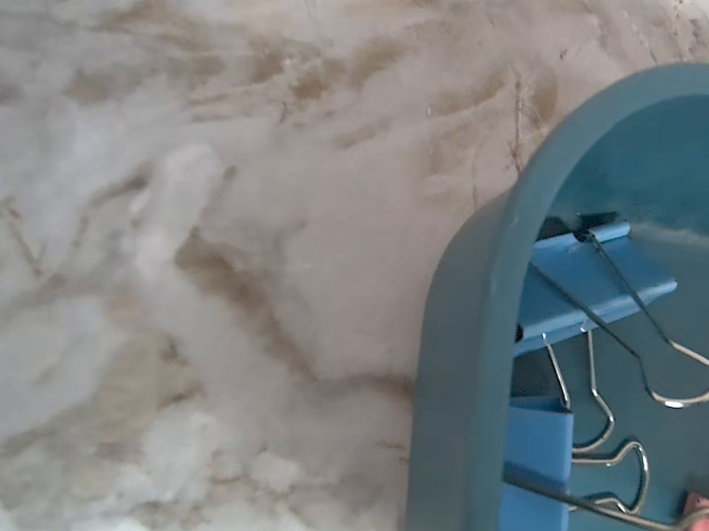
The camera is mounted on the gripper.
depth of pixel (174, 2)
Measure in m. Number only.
0.138

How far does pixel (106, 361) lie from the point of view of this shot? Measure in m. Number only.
0.131

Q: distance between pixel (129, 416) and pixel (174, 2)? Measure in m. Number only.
0.088

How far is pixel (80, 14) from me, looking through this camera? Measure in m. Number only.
0.134

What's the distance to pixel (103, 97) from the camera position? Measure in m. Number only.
0.134

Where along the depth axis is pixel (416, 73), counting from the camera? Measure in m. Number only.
0.149

